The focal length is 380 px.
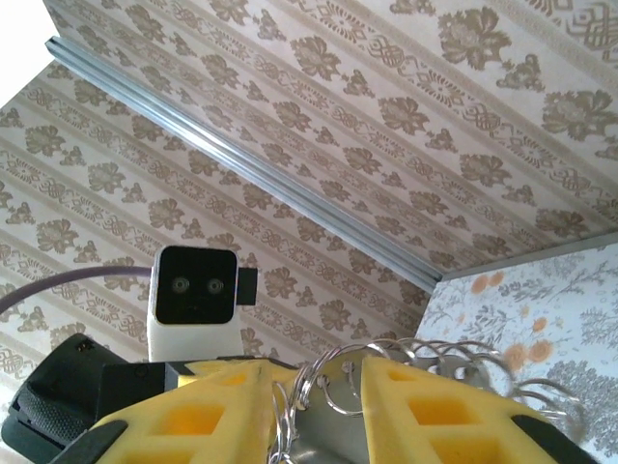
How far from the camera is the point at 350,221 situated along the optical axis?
2.719ft

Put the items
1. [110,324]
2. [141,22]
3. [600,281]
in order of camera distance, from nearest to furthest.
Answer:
[600,281] < [141,22] < [110,324]

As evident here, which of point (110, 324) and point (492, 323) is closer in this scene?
point (492, 323)

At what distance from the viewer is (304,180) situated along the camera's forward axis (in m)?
0.790

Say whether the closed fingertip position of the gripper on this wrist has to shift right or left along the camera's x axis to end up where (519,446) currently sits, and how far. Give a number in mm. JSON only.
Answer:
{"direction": "right", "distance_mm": 29}

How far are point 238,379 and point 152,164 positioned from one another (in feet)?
2.565

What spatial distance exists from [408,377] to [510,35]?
380 mm

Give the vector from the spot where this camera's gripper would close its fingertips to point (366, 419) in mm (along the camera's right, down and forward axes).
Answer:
(12, 9, -5)

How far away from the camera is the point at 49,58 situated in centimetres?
77.3

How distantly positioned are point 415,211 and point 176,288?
560 millimetres

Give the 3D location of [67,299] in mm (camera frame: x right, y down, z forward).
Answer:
(-443, 122, 676)

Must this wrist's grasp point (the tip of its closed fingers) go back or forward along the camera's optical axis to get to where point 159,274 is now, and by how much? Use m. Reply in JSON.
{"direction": "forward", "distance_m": 0.095}

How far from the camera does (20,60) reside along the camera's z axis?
2.468ft

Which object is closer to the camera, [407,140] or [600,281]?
[600,281]

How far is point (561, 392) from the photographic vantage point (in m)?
0.404

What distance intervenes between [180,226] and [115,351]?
0.258 metres

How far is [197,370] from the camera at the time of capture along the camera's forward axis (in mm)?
151

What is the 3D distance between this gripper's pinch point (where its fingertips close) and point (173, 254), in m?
0.126

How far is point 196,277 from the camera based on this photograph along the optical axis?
0.198 meters

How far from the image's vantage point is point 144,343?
0.693m

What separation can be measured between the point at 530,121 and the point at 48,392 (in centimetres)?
49.1

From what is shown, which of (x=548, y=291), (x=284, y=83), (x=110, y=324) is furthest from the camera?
(x=110, y=324)

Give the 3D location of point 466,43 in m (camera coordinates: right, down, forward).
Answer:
(0.155, -0.188, 0.374)

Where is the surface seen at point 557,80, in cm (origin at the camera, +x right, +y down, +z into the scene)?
(23.9, -14.6, 36.2)

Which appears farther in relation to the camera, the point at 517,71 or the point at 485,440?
the point at 517,71

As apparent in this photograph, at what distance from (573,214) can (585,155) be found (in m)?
0.114

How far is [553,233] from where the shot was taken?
1.812 ft
